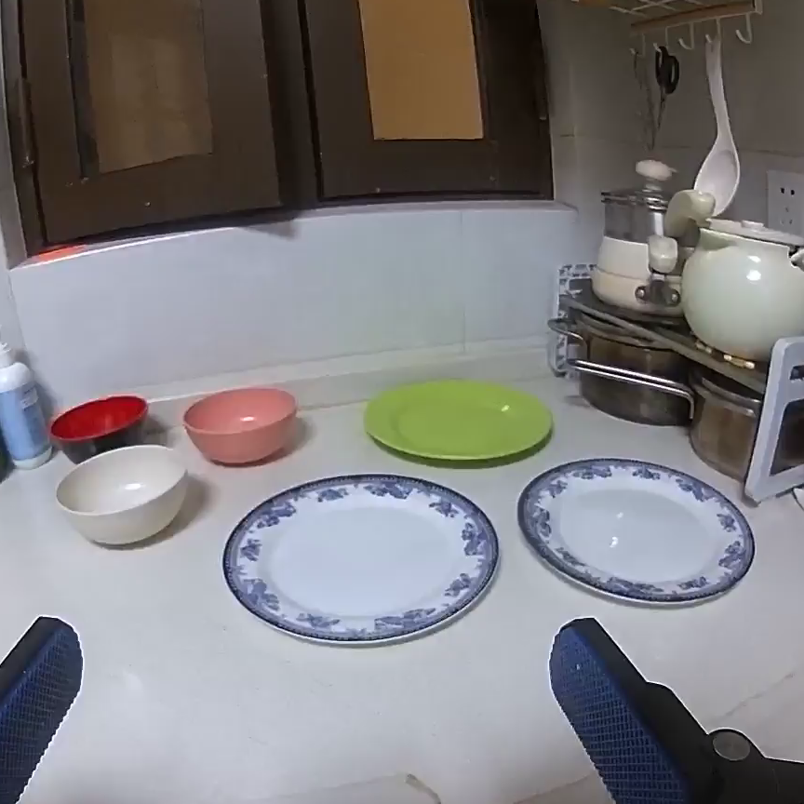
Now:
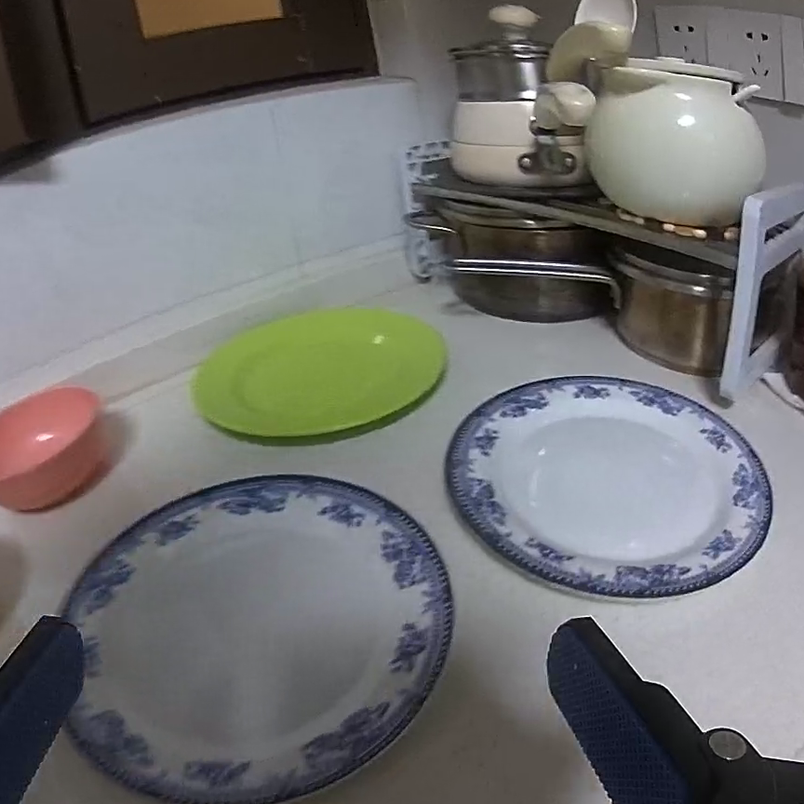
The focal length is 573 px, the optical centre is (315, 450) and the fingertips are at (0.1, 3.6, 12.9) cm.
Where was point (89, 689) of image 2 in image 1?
[248, 566]
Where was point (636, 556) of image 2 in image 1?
[629, 575]
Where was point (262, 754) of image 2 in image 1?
[349, 617]
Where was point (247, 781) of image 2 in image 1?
[335, 628]
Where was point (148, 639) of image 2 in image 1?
[294, 550]
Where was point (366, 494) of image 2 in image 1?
[463, 499]
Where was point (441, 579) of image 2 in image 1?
[493, 555]
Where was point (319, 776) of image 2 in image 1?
[380, 634]
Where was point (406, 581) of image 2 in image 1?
[471, 552]
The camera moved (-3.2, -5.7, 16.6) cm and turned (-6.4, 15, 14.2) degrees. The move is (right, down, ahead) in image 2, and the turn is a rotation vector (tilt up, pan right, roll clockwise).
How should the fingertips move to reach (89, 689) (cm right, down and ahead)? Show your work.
Same point in image 1: (248, 566)
Lens distortion: too large to triangulate
Depth: about 26.3 cm
Right of the camera: about -11.7 cm
Down from the camera: about 12.4 cm
From the fingertips = (right, down, depth) - fingertips = (-11.7, 12.4, 26.3) - (0.1, 3.6, 12.9) = (-11.8, 8.8, 13.4) cm
Would the fingertips close on that exact spot? no
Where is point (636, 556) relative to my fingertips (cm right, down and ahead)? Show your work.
Same point in image 1: (629, 575)
Lens distortion: too large to triangulate
Depth: about 27.9 cm
Right of the camera: about 17.8 cm
Down from the camera: about 5.8 cm
From the fingertips = (right, down, depth) - fingertips = (17.8, 5.8, 27.9) - (0.1, 3.6, 12.9) = (17.7, 2.2, 15.0) cm
Would the fingertips close on that exact spot? no
